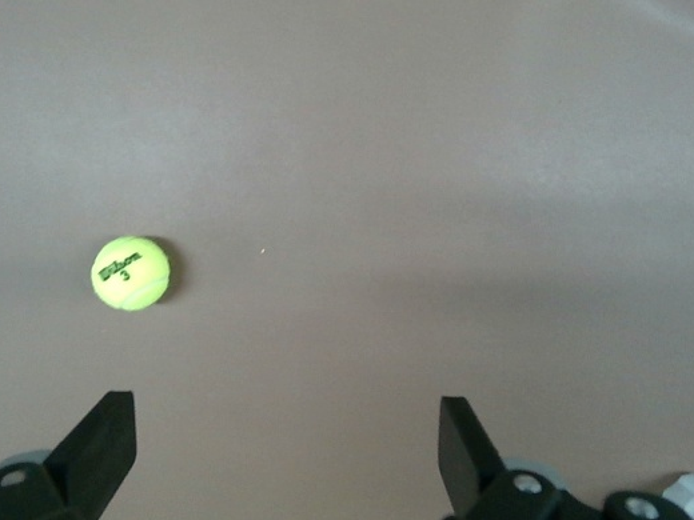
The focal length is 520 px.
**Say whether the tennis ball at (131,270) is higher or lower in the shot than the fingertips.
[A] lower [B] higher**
B

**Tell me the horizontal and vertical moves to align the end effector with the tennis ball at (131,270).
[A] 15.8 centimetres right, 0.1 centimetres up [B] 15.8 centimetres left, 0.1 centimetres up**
B

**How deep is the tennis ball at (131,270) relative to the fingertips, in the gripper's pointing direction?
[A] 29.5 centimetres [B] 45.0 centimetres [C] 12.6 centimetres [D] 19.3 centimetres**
A

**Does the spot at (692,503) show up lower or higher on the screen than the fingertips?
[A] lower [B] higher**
A

